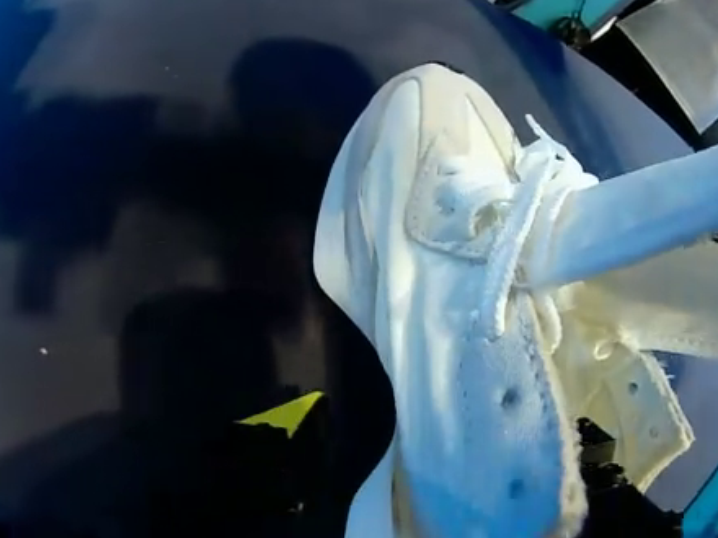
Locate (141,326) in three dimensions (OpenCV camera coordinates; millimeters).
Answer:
(-96, 25, 127)

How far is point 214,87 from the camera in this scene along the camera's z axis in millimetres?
165

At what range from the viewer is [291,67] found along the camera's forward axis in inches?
7.24

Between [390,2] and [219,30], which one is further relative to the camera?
[390,2]

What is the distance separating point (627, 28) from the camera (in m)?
0.58

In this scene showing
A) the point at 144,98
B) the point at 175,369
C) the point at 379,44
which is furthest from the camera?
the point at 379,44

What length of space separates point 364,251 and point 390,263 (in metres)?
0.02

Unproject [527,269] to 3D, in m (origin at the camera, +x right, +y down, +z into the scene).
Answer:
(0.035, 0.000, 0.066)

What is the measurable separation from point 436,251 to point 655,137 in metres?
0.57

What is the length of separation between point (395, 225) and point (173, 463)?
13.4cm

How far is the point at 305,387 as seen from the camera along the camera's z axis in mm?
142

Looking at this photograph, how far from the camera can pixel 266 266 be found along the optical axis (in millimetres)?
151

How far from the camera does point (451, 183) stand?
0.293 feet

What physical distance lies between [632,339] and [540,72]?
0.32 meters

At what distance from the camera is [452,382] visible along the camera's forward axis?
6.7 cm

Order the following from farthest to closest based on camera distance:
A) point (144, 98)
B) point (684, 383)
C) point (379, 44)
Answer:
1. point (684, 383)
2. point (379, 44)
3. point (144, 98)

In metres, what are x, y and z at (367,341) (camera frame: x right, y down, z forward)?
(0.004, 0.033, 0.155)

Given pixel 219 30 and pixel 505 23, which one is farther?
pixel 505 23

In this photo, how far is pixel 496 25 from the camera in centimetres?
28.0

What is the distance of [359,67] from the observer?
0.654 ft

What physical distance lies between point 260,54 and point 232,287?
0.15 m

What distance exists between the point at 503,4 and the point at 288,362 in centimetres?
219.3

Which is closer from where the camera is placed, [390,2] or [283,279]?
[283,279]
